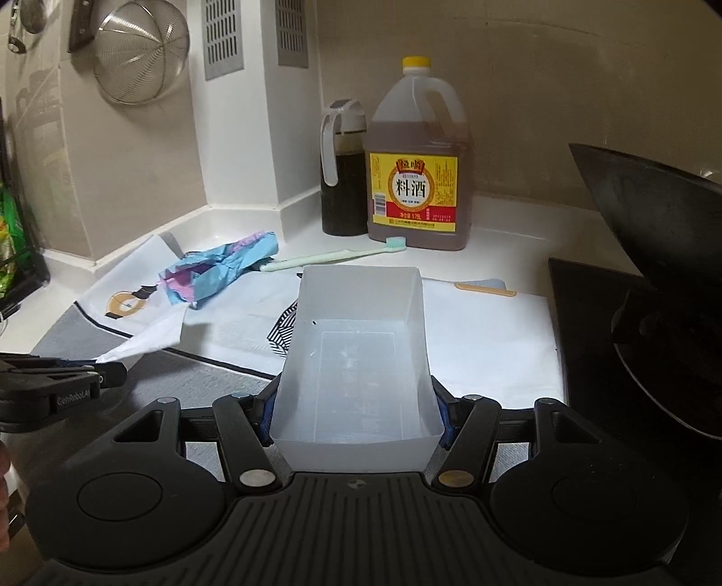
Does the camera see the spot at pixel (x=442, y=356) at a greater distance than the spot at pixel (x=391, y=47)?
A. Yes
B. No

B.

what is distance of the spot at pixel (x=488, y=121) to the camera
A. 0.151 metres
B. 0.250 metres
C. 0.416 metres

C.

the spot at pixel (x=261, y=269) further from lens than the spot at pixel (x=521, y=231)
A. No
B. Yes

A.

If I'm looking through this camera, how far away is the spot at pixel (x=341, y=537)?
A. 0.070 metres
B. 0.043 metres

B.

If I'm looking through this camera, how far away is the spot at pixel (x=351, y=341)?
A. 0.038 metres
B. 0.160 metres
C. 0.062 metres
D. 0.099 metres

B.

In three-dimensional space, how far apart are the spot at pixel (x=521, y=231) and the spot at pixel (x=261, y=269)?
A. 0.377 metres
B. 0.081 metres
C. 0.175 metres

A.

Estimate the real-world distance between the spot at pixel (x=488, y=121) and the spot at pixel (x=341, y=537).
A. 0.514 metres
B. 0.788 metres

A.

